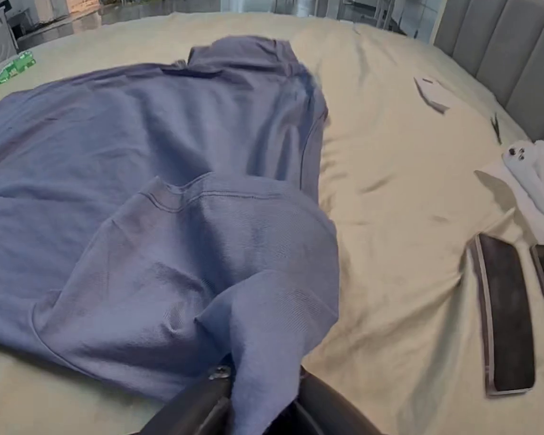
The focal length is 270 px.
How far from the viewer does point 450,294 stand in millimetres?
199

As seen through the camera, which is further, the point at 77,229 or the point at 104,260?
the point at 77,229

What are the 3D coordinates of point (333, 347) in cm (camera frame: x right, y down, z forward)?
(4.3, 8.8, 16.7)

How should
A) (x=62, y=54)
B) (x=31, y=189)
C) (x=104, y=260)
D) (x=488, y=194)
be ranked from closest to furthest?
(x=104, y=260), (x=31, y=189), (x=488, y=194), (x=62, y=54)

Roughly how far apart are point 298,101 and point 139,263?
265 millimetres

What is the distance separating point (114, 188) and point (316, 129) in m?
0.223

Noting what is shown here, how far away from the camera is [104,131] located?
0.289m

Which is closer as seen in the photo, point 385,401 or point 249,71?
point 385,401

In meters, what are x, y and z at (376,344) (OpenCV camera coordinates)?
(0.076, 0.090, 0.170)

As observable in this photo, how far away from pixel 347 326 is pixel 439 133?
337 millimetres

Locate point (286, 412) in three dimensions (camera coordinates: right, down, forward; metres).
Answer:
(0.005, 0.061, 0.071)

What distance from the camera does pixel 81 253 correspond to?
0.614 ft

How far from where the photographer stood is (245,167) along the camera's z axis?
0.255 meters

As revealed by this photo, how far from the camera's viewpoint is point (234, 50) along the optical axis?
15.66 inches

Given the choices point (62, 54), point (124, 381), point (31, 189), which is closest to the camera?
point (124, 381)

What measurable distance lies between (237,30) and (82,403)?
0.746 metres

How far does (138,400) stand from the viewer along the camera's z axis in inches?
5.26

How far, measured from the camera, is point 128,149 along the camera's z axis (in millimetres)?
267

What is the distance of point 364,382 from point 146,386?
14.2 centimetres

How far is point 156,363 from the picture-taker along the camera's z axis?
0.137m

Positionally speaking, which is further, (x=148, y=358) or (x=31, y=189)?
(x=31, y=189)

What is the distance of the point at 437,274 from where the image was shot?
0.690ft

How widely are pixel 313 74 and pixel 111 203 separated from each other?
1.215 feet
